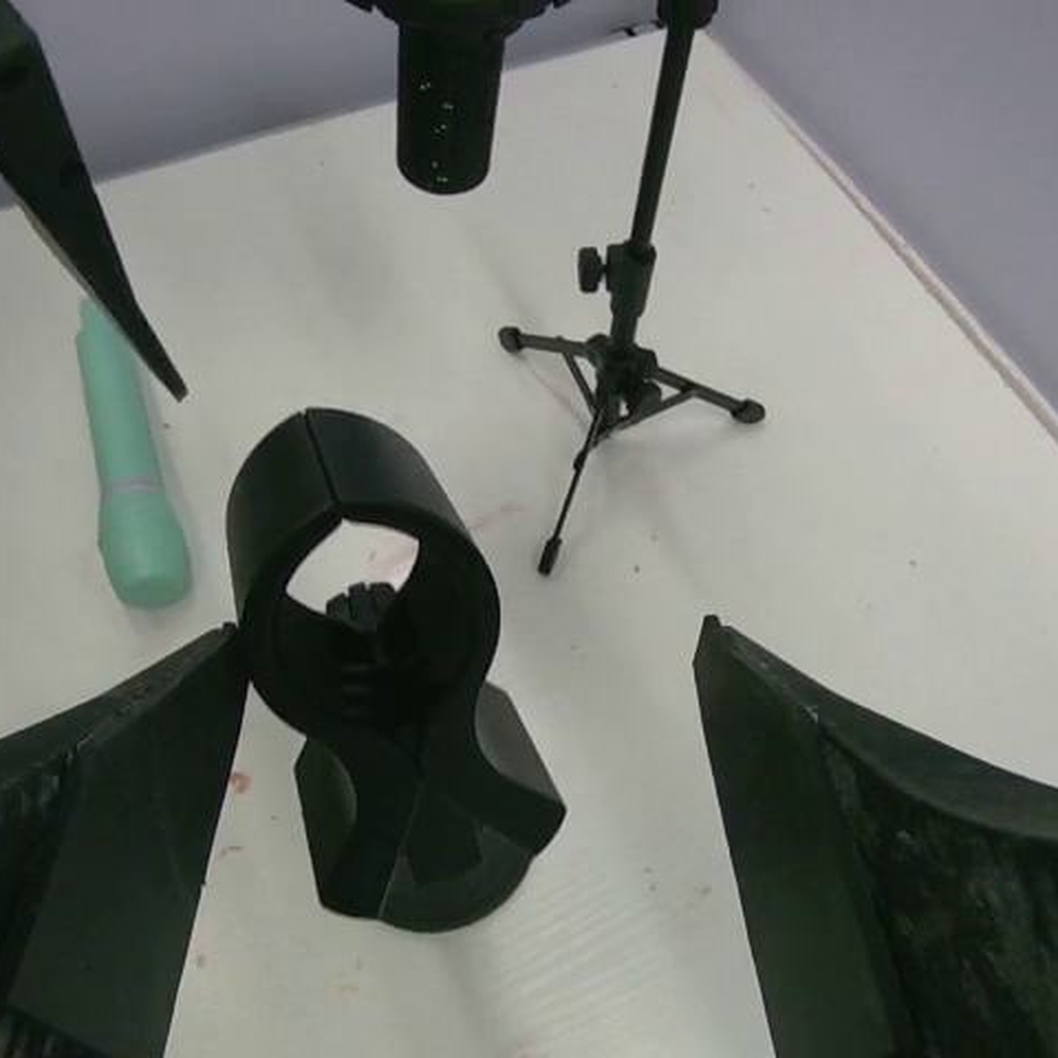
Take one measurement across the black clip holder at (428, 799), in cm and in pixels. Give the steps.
True size ≈ 4.1 cm
Opposite edges: (267, 704), (497, 634)
Size in pixels = √((497 - 267)² + (704 - 634)²) = 240 px
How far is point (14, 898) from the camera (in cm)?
7.9
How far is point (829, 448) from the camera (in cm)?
55.5
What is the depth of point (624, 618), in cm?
50.0
